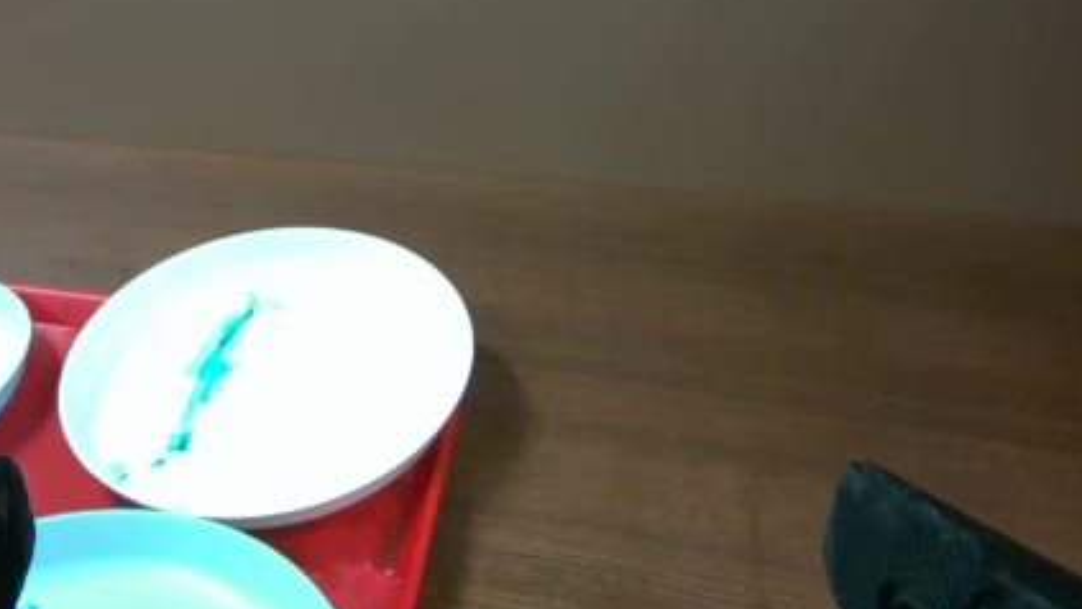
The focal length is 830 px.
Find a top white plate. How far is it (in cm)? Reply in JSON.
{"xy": [269, 367], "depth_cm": 39.2}
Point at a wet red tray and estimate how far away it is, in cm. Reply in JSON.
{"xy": [361, 546], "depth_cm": 31.0}
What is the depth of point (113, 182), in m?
0.617
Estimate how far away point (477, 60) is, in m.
0.603
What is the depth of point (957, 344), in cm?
44.1
